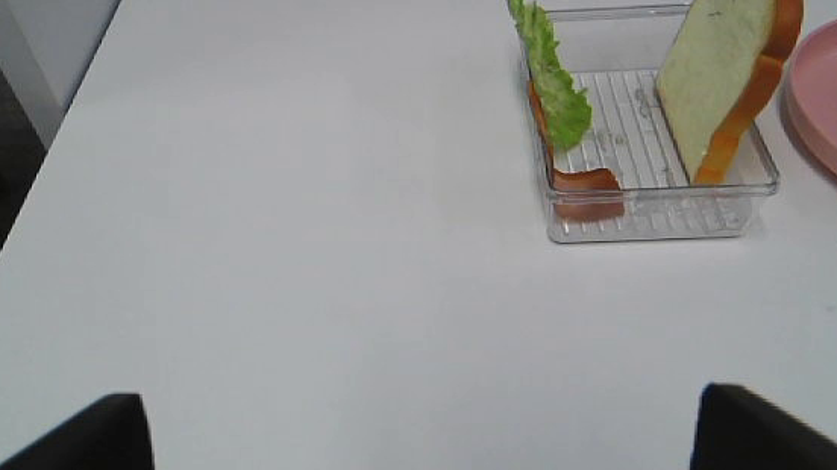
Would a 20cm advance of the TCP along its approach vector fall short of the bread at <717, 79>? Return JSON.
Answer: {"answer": true}
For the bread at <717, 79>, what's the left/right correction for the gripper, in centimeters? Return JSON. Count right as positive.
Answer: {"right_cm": 19.0}
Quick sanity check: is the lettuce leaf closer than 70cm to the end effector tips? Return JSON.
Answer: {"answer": true}
